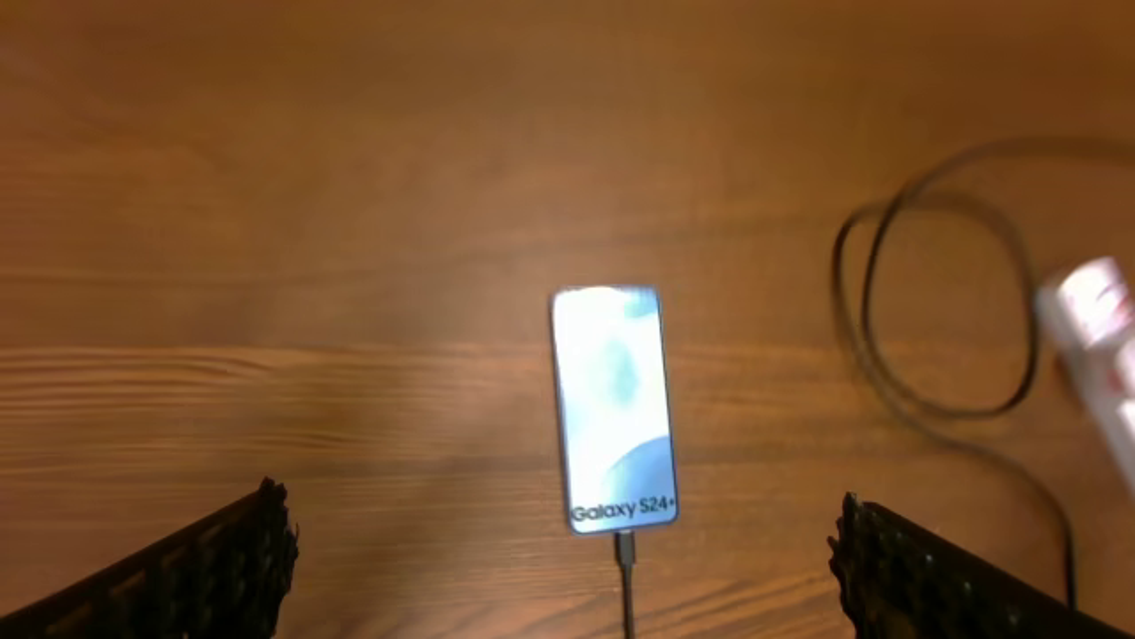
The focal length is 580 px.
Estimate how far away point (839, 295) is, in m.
0.443
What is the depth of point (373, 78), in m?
0.382
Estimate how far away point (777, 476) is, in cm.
41.2
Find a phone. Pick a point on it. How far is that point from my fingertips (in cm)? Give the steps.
Where the fingertips would meet: at (563, 524), depth ~ 9.5 cm
Phone: at (621, 481), depth ~ 37.8 cm
Ahead = object depth - fingertip depth = 37.8 - 9.5 = 28.3 cm
Right of the fingertips ~ 3.5 cm
Down from the fingertips ~ 7.2 cm
Straight-line distance = sqrt(ahead**2 + right**2 + down**2) = sqrt(28.3**2 + 3.5**2 + 7.2**2) = 29.4 cm
